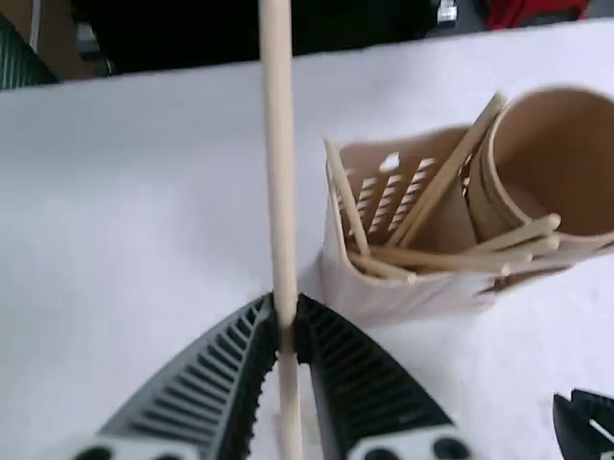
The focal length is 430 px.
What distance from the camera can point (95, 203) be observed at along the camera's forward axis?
38.0cm

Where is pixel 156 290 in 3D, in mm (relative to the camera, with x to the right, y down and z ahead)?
(-124, 49, 354)

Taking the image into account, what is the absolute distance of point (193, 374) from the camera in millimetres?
96

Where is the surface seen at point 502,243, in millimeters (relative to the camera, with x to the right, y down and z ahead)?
(87, 6, 194)

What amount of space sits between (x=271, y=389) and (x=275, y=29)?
28.0 centimetres

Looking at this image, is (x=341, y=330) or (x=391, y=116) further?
(x=391, y=116)

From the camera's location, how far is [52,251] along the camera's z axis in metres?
0.36

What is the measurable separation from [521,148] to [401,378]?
190mm

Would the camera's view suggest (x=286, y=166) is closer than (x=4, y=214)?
Yes

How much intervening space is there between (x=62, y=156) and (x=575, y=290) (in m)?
0.46

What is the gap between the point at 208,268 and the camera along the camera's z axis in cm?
36.2

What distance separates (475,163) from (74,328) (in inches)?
12.43

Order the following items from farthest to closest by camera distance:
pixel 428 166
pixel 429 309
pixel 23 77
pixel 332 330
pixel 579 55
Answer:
pixel 23 77, pixel 579 55, pixel 429 309, pixel 428 166, pixel 332 330

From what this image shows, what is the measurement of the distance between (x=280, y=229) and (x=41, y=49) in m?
1.18

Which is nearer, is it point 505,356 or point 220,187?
point 505,356

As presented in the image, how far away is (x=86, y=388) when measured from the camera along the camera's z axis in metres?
0.33

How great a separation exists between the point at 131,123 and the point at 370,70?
0.24 m

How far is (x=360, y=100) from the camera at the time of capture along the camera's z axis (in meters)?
0.42

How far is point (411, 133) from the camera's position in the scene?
0.41m

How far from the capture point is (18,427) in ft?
1.03

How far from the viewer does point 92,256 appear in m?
0.36

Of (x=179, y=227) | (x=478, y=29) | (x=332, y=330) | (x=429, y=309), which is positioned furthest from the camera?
(x=478, y=29)

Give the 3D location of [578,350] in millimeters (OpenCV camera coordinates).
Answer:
(215, 95, 345)
